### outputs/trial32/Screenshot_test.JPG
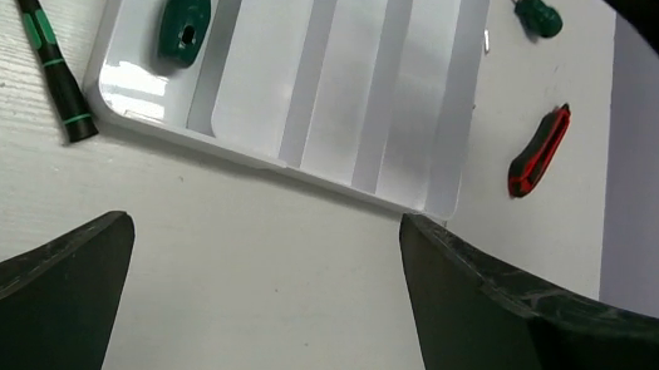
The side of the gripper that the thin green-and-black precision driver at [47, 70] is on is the left.
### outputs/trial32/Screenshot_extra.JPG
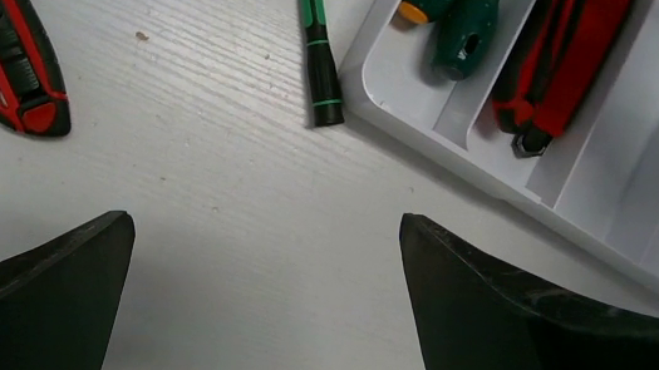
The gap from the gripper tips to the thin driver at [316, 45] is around 16.0 cm.
